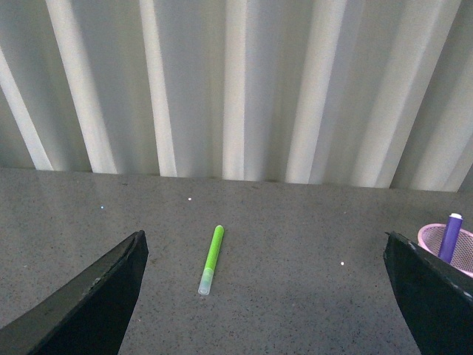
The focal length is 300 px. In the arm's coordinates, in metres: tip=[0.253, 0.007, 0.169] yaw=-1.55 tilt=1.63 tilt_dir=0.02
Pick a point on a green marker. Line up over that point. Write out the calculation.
Green marker: at (208, 275)
Where the gripper would land: below the picture
Offset right in the picture ≈ -0.044 m
Offset up in the picture ≈ 0.243 m
Picture right, in the arm's axes = (cos(yaw), sin(yaw)) = (cos(-1.55), sin(-1.55)) = (0.021, -1.000)
Picture up, in the arm's axes = (-sin(yaw), cos(yaw)) = (1.000, 0.021)
Move = offset right × picture right + offset up × picture up = -0.044 × (0.021, -1.000) + 0.243 × (1.000, 0.021) = (0.242, 0.049) m
Goal = tip + move = (0.253, 0.007) + (0.242, 0.049) = (0.495, 0.056) m
Distance to move = √(0.242² + 0.049²) = 0.247 m
Lined up before moving (within 0.02 m)? 0.247 ≥ 0.02, so no
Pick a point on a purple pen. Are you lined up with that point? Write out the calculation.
Purple pen: at (454, 225)
Where the gripper would land: below the picture
Offset right in the picture ≈ 0.293 m
Offset up in the picture ≈ 0.250 m
Picture right, in the arm's axes = (cos(yaw), sin(yaw)) = (cos(-1.55), sin(-1.55)) = (0.021, -1.000)
Picture up, in the arm's axes = (-sin(yaw), cos(yaw)) = (1.000, 0.021)
Move = offset right × picture right + offset up × picture up = 0.293 × (0.021, -1.000) + 0.250 × (1.000, 0.021) = (0.256, -0.288) m
Goal = tip + move = (0.253, 0.007) + (0.256, -0.288) = (0.509, -0.281) m
Distance to move = √(0.256² + (-0.288)²) = 0.385 m
Lined up (within 0.02 m)? 0.385 ≥ 0.02, so no
